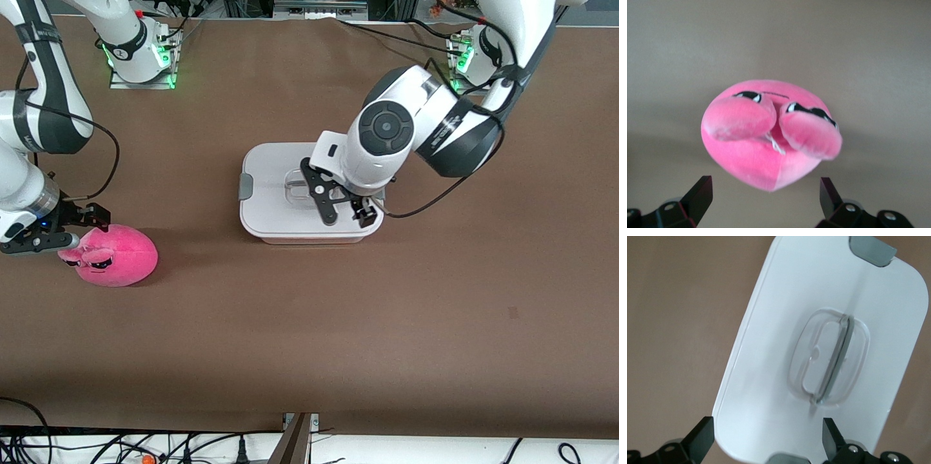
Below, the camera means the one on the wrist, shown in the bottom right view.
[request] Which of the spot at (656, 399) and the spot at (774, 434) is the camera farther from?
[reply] the spot at (656, 399)
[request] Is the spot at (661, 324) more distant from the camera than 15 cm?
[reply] yes
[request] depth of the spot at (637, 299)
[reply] ~33.5 cm
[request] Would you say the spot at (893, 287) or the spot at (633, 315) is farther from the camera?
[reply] the spot at (633, 315)
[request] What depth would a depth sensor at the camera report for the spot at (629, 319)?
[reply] ~33.7 cm
